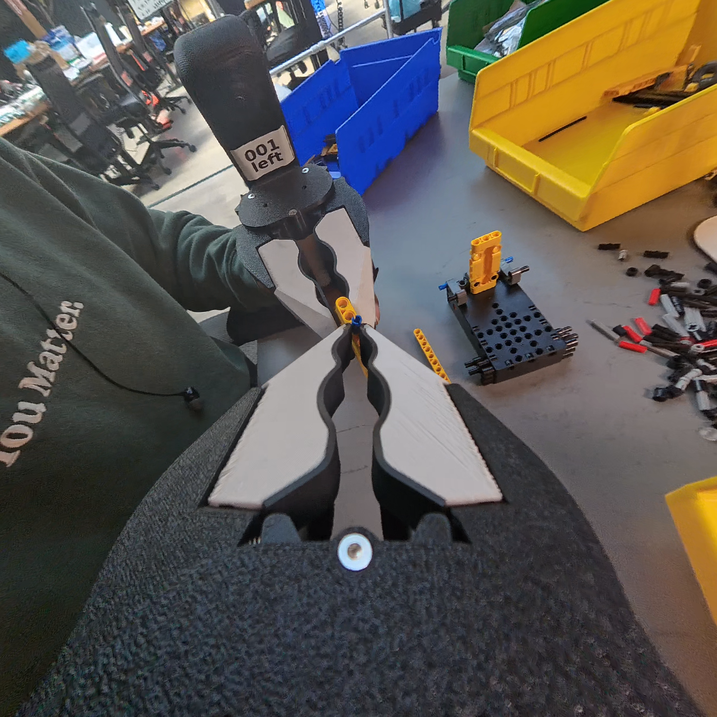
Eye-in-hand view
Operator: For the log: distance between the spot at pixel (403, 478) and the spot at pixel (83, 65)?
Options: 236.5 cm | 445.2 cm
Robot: 445.2 cm
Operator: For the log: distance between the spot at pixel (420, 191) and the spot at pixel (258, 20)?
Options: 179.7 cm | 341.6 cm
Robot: 341.6 cm
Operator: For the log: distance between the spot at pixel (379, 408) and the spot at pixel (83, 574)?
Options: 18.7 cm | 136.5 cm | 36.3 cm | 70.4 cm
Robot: 18.7 cm
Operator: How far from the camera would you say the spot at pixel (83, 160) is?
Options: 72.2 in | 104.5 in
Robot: 104.5 in
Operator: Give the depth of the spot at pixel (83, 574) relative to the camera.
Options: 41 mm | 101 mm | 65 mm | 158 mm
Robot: 158 mm
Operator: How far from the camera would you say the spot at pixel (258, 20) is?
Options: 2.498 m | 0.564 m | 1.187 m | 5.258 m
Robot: 2.498 m
